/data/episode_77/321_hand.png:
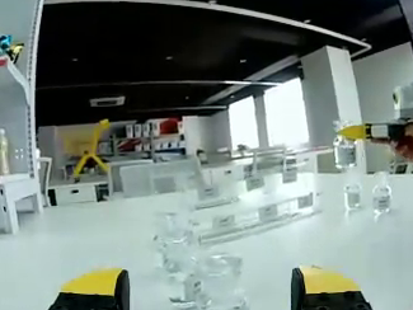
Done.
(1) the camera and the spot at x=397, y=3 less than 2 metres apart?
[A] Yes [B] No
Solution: [B] No
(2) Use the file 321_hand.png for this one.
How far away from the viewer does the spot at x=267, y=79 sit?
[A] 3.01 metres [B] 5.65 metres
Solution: [B] 5.65 metres
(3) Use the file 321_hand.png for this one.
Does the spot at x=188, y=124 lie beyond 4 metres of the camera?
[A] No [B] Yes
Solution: [B] Yes
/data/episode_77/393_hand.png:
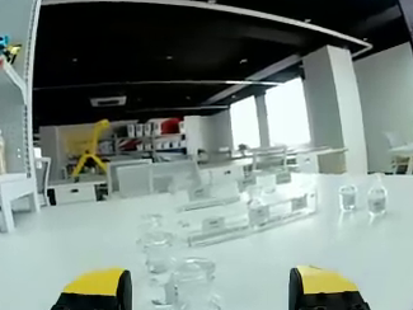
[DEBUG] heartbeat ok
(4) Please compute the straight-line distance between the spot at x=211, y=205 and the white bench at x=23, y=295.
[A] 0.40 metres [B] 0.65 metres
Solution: [A] 0.40 metres
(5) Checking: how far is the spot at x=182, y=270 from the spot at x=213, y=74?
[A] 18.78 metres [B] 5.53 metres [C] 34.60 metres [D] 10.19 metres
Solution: [B] 5.53 metres
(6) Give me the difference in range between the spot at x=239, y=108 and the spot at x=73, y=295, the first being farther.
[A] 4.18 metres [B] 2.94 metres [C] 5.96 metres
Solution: [C] 5.96 metres
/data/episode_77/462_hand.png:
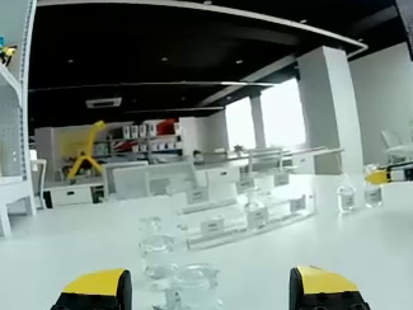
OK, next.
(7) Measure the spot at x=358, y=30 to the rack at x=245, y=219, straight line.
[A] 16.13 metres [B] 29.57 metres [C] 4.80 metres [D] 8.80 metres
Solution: [C] 4.80 metres
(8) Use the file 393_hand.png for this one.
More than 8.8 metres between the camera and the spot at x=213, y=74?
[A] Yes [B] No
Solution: [B] No
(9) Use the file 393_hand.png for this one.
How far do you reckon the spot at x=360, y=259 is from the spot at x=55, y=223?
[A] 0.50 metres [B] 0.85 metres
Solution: [B] 0.85 metres
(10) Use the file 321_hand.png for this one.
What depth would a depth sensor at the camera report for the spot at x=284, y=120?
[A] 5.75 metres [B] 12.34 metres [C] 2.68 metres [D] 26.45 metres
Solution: [A] 5.75 metres
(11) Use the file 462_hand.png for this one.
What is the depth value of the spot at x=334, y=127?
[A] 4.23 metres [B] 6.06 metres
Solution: [A] 4.23 metres
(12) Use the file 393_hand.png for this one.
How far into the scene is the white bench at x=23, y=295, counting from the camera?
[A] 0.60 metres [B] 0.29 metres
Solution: [B] 0.29 metres
